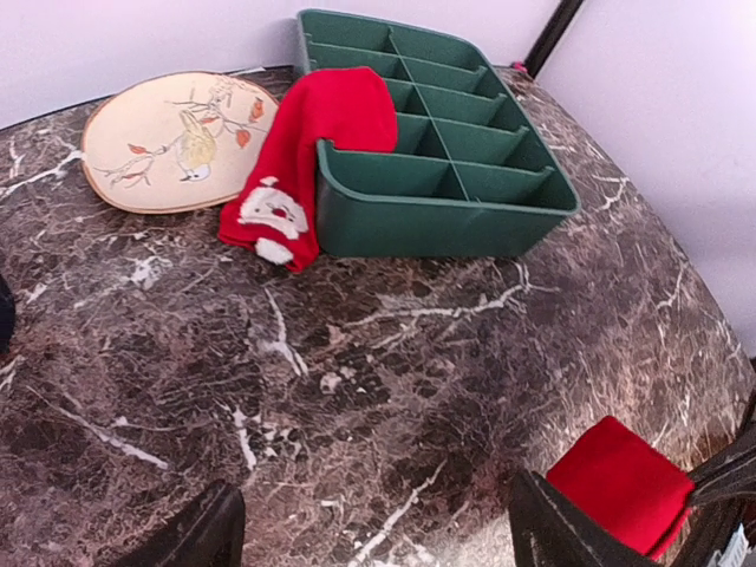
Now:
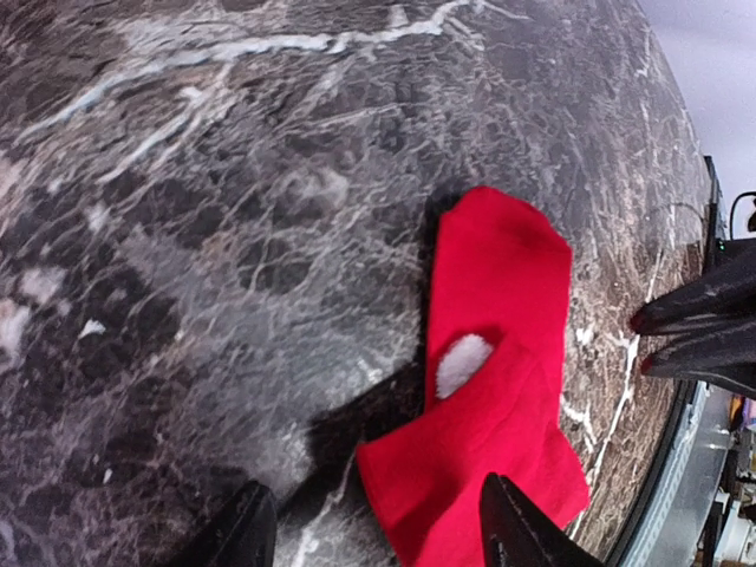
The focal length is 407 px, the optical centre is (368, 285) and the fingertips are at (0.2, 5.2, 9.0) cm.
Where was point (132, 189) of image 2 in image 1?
[382, 352]
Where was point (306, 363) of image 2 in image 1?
[430, 423]
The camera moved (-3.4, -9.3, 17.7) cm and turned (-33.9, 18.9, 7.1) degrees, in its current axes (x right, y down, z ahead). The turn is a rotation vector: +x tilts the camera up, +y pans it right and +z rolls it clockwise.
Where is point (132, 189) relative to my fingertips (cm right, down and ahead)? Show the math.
Match in image 1: (382, 352)
Lens distortion: too large to triangulate
Estimated depth ≈ 8.3 cm
Right of the camera ≈ -5.5 cm
Down from the camera ≈ -2.2 cm
From the fingertips = (right, down, depth) − fingertips = (-5.5, -2.2, 8.3) − (0.2, 5.2, 9.0) = (-5.7, -7.4, -0.7) cm
Between the fingers? no
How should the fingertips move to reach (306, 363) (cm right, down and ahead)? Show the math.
Match in image 1: (430, 423)
Lens distortion: too large to triangulate
Estimated depth ≈ 10.5 cm
Right of the camera = (x − centre x) × depth ÷ focal length = (306 − 368) × 10.5 ÷ 407 = -1.6 cm
Down from the camera = (y − centre y) × depth ÷ focal length = (363 − 285) × 10.5 ÷ 407 = 2.0 cm
From the fingertips = (right, down, depth) − fingertips = (-1.6, 2.0, 10.5) − (0.2, 5.2, 9.0) = (-1.8, -3.2, 1.5) cm
Between the fingers? no
